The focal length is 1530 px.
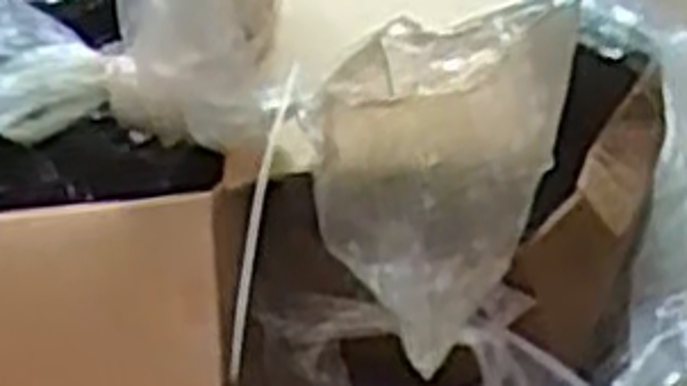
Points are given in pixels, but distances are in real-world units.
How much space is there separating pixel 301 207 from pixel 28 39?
0.483 feet

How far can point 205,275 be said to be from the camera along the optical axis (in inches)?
24.91

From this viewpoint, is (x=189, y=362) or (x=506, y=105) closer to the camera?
(x=506, y=105)

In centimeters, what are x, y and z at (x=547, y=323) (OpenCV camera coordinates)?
(9.0, 5.8, 66.8)

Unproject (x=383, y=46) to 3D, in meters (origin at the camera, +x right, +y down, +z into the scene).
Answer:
(0.015, -0.054, 0.563)

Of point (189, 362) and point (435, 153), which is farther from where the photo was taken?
point (189, 362)

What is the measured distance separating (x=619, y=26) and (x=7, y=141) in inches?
11.09

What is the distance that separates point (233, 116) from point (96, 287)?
0.091 metres

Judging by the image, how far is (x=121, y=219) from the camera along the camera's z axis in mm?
643

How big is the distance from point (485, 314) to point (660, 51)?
0.172 meters

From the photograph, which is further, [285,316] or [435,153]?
[285,316]

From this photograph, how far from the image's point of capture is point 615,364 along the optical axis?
2.223ft

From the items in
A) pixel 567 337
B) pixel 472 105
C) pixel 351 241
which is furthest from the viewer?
pixel 567 337

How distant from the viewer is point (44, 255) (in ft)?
2.126

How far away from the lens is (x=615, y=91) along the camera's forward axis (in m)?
0.707

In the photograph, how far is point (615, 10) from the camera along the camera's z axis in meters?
0.693

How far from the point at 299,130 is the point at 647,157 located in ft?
0.619

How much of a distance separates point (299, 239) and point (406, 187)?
111 mm

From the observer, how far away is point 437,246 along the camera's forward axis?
1.910ft

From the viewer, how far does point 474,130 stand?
0.559 metres

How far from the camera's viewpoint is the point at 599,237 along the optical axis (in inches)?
27.17

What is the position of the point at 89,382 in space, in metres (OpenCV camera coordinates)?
(-0.104, 0.078, 0.640)

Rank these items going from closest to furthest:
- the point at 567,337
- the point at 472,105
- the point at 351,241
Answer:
the point at 472,105 < the point at 351,241 < the point at 567,337
